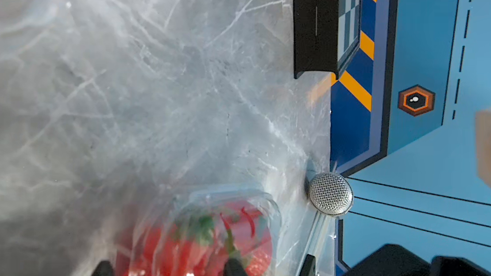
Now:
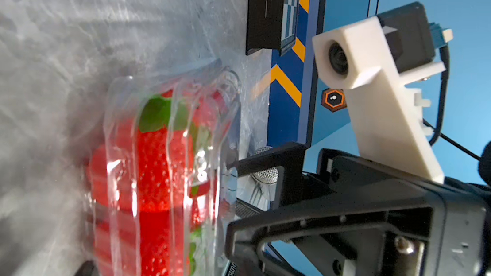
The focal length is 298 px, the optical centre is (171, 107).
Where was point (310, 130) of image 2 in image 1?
[385, 138]
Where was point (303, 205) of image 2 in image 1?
moved
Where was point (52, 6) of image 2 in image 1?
[3, 182]
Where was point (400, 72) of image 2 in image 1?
moved
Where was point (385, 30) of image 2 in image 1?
moved
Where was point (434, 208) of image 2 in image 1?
moved
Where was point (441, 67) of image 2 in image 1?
moved
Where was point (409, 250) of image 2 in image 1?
out of view
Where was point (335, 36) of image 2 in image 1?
moved
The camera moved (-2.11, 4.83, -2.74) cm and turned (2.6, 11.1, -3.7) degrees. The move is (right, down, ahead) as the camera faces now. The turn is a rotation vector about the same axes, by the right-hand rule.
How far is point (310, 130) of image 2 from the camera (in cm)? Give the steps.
Same point in image 1: (385, 138)
Lens distortion: small
Without the rotation = (385, 138) rotated by (-2.6, -11.1, 3.7) degrees = (306, 158)
Shift in y = 158 - 130 = 28 px
Pixels from centre = 158 - 107 = 51 px
Depth = (focal length · move down - pixels from centre · move ahead) / shift = (298 · 4.83 - 51 · (-2.74)) / 28 = (1439.34 - (-139.74)) / 28 = 1579.08 / 28 = 56.4 cm
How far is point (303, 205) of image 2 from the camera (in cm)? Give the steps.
Same point in image 1: it moved, so can't triangulate
Estimated depth ≈ 13.9 cm
